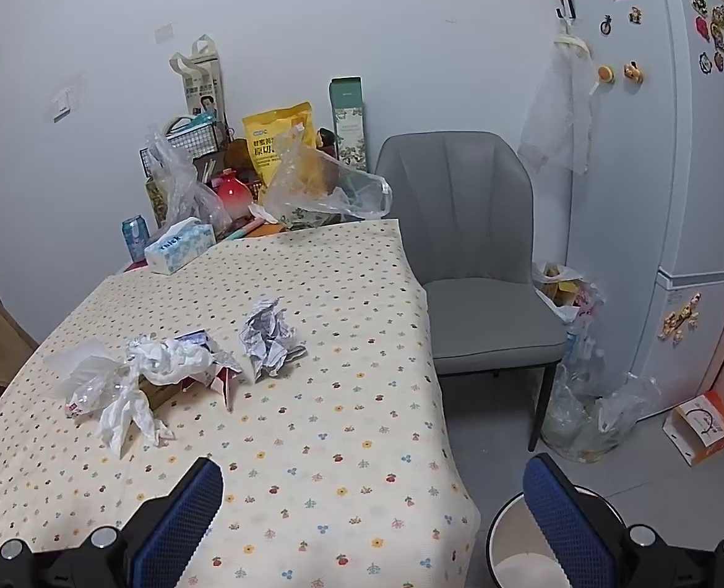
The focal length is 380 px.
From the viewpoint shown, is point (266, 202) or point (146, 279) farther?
point (146, 279)

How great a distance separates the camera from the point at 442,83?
105.7 centimetres

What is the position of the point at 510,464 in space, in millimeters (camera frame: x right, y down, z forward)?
(456, 508, 1007)

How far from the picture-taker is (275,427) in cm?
31.3

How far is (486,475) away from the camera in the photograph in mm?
992

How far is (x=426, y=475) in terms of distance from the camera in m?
0.252

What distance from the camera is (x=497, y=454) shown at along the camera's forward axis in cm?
105.0

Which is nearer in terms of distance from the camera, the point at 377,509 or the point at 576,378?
the point at 377,509

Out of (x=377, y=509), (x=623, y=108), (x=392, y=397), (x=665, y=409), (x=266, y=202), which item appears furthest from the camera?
(x=665, y=409)

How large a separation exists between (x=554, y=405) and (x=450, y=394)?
1.365 feet

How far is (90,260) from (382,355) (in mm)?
1416

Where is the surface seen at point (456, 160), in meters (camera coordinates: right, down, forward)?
(0.285, -0.417, 1.093)

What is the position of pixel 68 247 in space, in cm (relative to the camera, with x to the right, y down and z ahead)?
(-118.8, -24.0, 120.6)

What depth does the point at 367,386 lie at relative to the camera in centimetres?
34.5

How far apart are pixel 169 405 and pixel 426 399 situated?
10.44 inches

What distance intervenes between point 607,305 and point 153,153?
4.681 ft

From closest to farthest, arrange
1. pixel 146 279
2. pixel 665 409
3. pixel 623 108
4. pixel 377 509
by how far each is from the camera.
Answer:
pixel 377 509, pixel 146 279, pixel 623 108, pixel 665 409

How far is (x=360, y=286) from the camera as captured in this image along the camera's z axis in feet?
1.746

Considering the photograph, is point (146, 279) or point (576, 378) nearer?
point (146, 279)

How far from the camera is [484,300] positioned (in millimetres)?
1035

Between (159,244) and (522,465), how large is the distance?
1.140 metres

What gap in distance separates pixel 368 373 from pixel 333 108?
0.921 m

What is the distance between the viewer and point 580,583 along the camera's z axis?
58mm
